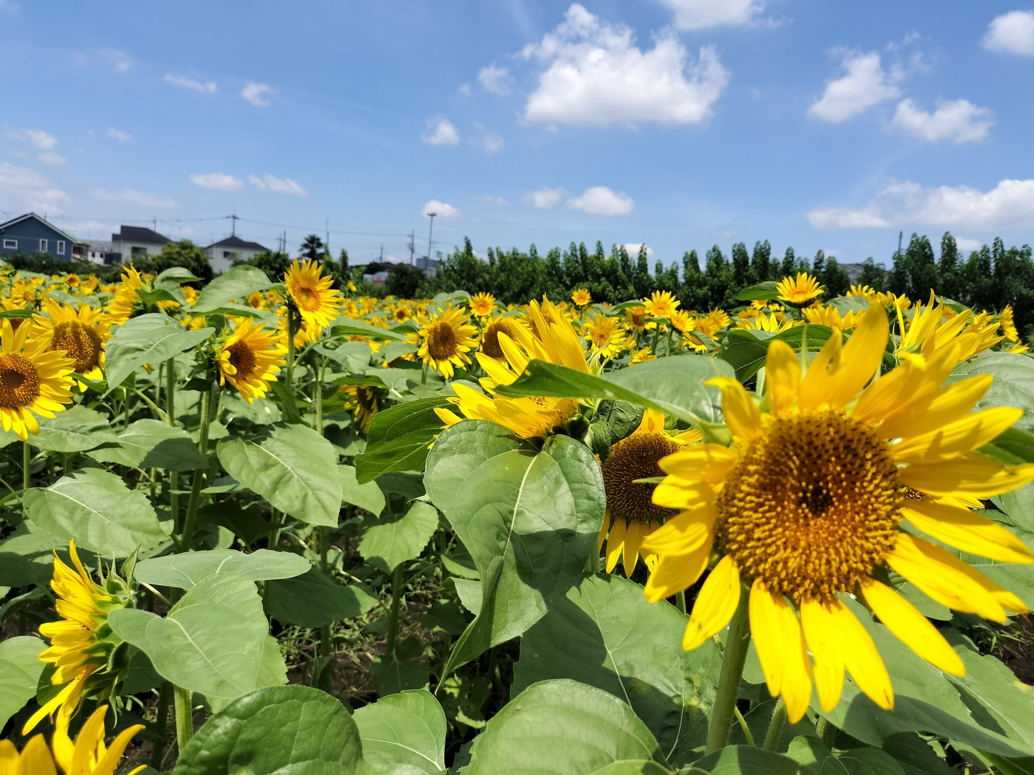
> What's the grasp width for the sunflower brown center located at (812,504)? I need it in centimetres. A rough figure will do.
11 centimetres
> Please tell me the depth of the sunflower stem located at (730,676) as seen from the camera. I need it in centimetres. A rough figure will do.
51 centimetres
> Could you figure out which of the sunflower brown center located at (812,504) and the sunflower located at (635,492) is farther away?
the sunflower
